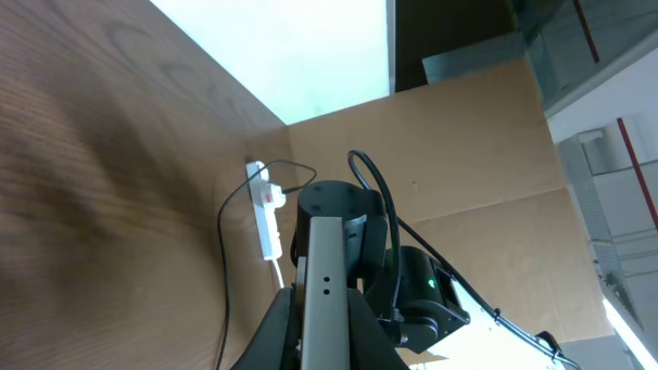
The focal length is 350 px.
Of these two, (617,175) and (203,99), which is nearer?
(203,99)

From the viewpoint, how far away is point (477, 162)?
105.0 centimetres

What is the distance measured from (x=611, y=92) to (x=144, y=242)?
7.894 ft

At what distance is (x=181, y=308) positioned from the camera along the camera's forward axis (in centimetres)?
43.2

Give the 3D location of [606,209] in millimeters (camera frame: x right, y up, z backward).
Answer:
(2255, -203, -2837)

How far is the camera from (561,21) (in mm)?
2709

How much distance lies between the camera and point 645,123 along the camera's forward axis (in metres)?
2.49

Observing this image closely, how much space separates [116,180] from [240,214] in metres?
0.31

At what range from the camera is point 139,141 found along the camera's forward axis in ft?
1.40

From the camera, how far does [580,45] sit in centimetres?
260.0

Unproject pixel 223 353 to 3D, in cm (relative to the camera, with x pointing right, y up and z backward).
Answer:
(-15.0, -23.8, -49.8)

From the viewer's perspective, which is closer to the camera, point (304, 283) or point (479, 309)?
point (304, 283)

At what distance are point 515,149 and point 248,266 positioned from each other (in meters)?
0.83

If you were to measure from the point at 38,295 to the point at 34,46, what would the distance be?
0.22 metres

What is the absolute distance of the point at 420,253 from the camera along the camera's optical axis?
336 millimetres

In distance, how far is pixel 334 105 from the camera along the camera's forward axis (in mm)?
1121

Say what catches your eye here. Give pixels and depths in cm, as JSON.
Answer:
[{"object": "white socket", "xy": [266, 217], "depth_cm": 73.4}, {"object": "wooden table", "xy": [88, 182], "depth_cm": 33.7}]

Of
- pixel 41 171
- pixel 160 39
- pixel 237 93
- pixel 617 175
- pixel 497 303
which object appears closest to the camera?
pixel 41 171
